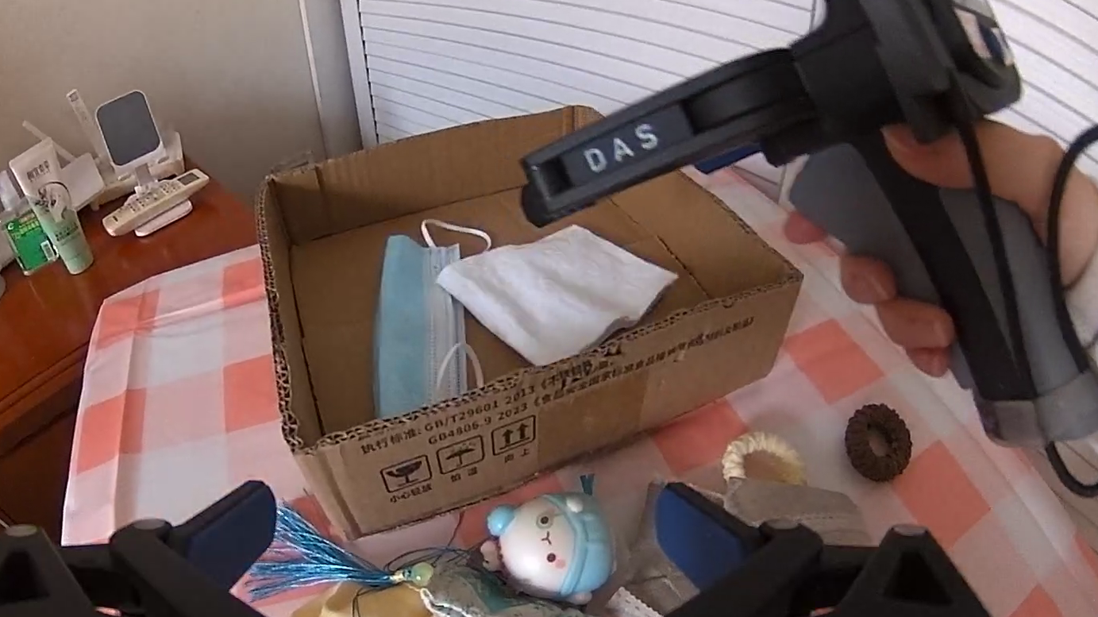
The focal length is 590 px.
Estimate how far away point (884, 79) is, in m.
0.103
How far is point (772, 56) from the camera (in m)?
0.123
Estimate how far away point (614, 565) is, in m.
0.230
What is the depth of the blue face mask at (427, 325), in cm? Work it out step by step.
Actual span: about 5.0 cm
Endpoints: (374, 327), (464, 325)
Span in pixels = sqrt((464 - 374)^2 + (327 - 325)^2) = 90 px
Depth = focal length * actual span / span in pixels = 590 * 5.0 / 90 = 32.8 cm
